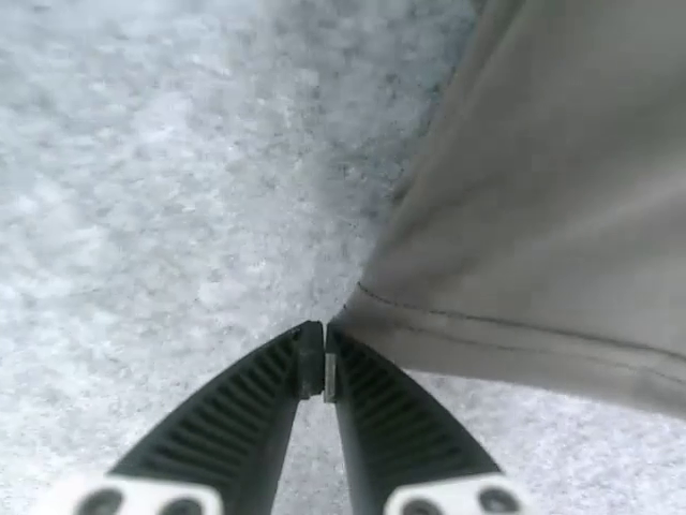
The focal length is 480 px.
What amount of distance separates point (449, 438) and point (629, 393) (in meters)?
0.111

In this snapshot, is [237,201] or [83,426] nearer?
[237,201]

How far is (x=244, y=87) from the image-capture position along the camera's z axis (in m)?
0.117

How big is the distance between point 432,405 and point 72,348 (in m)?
0.140

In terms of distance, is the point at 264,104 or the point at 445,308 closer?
the point at 264,104

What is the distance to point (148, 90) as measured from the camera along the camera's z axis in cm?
11.8

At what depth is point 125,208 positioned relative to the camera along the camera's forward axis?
139mm

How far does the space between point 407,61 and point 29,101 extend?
3.70 inches

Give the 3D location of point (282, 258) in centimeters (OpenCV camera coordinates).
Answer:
(-2.2, 0.0, 14.8)

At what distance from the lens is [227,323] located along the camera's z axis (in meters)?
0.165

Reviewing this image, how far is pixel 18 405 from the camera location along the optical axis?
0.196m

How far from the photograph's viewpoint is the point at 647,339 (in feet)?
0.519

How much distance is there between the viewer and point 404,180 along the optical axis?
0.130m

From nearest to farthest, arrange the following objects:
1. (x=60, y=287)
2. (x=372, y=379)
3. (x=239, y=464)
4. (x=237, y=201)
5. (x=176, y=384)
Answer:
(x=239, y=464) < (x=372, y=379) < (x=237, y=201) < (x=60, y=287) < (x=176, y=384)

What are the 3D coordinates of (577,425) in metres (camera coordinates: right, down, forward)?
(0.087, 0.065, 0.189)

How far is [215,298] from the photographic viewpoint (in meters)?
0.159

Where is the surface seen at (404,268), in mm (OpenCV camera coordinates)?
(15, 3, 141)

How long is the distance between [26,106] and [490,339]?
14.7 cm

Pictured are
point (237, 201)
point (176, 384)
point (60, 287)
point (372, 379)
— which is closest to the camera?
point (372, 379)

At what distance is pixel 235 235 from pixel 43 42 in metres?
0.065

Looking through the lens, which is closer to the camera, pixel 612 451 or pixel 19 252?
pixel 19 252

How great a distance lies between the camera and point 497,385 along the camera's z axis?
17.1cm
